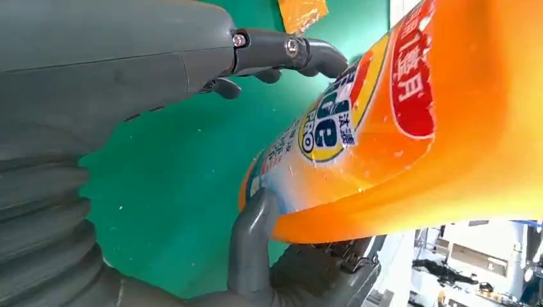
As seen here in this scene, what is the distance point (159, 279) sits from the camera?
0.30 m

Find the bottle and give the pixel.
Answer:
[410,128]
